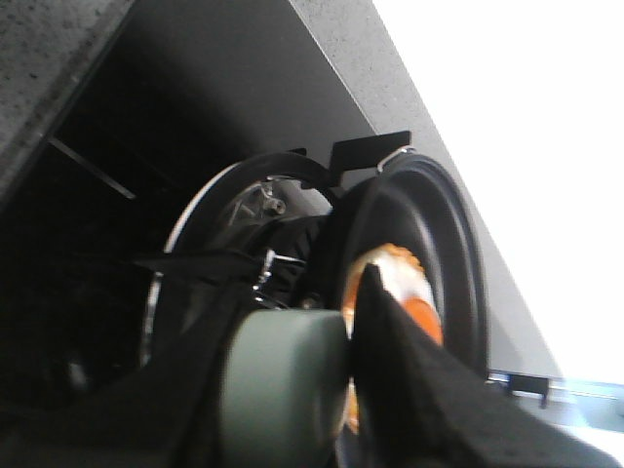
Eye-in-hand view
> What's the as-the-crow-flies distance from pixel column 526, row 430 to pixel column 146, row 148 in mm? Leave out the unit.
177
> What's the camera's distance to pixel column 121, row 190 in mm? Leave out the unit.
189
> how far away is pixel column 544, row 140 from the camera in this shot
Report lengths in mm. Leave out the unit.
476
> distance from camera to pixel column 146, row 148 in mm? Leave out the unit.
201
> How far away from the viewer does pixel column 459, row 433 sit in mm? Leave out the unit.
61
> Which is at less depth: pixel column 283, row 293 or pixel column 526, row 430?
pixel column 526, row 430
